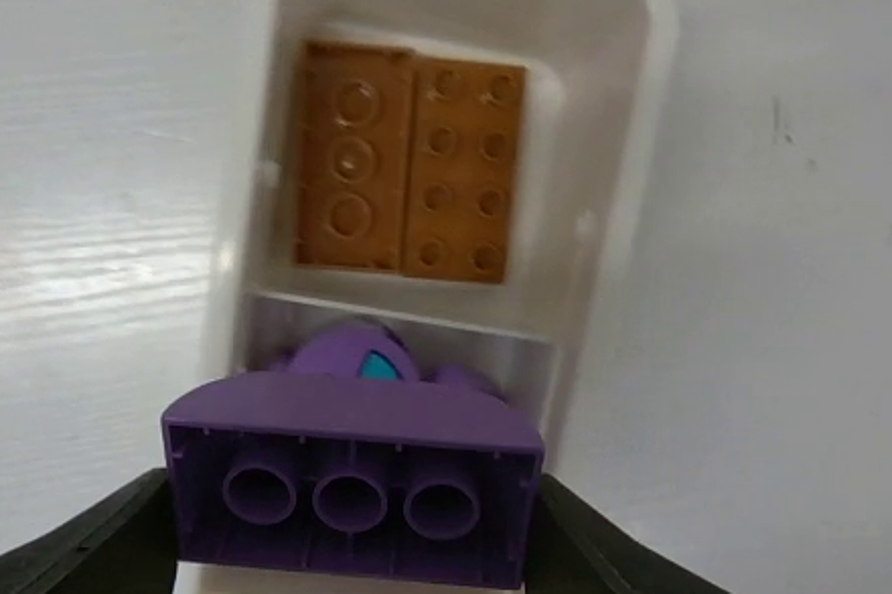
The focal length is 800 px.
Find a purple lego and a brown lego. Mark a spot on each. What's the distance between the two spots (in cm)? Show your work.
Purple lego: pixel (333, 475), depth: about 13.2 cm
Brown lego: pixel (355, 90), depth: about 22.8 cm
Offset across the image: about 10.0 cm
Depth offset = 22.8 - 13.2 = 9.6 cm
Distance = sqrt(offset across the image^2 + depth offset^2) = sqrt(10.0^2 + 9.6^2) = 13.9 cm
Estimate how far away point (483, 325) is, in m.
0.244
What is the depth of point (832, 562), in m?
0.281
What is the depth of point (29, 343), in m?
0.251
